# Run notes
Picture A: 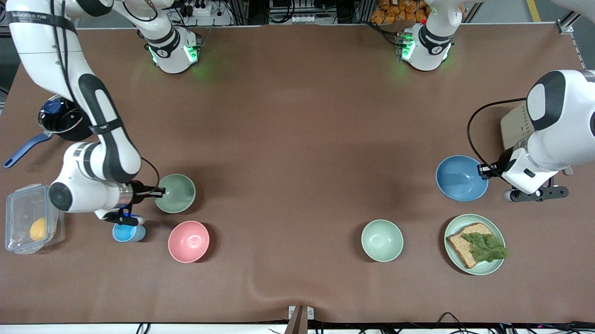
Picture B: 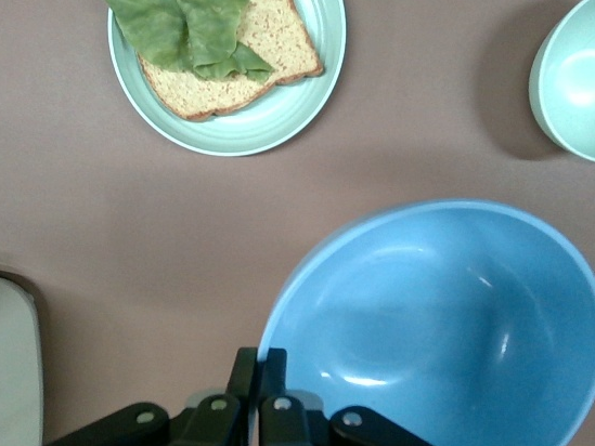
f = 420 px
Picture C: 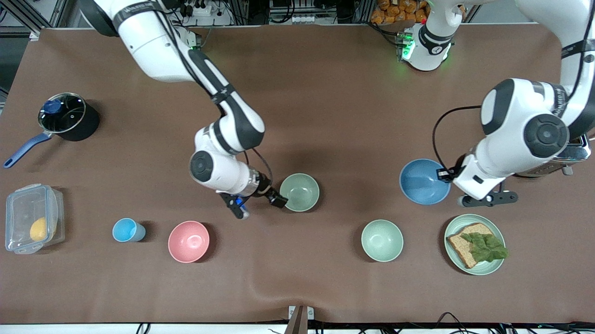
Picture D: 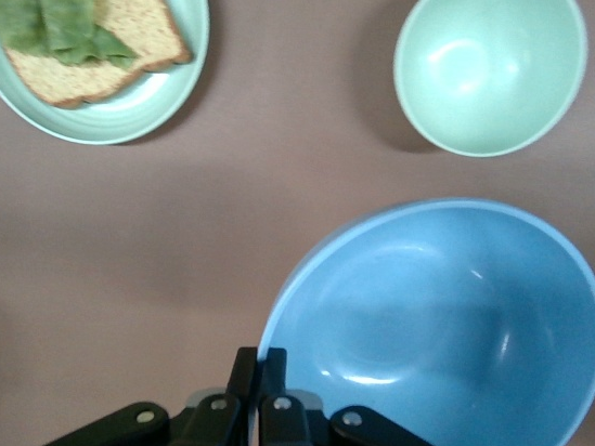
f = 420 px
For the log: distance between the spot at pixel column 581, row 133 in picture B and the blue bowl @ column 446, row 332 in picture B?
0.274 meters
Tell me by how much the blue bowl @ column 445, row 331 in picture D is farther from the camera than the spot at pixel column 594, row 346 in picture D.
0.042 meters
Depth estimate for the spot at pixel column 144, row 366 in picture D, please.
0.431 meters
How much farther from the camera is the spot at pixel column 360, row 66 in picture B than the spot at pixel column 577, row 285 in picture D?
0.219 meters
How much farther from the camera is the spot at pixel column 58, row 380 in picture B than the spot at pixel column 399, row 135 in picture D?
0.074 meters
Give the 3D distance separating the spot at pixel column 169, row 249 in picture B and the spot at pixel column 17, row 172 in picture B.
0.166 meters
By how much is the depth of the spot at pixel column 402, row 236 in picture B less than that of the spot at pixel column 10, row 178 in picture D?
0.205 meters
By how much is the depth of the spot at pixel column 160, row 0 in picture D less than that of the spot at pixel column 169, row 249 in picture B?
0.085 meters
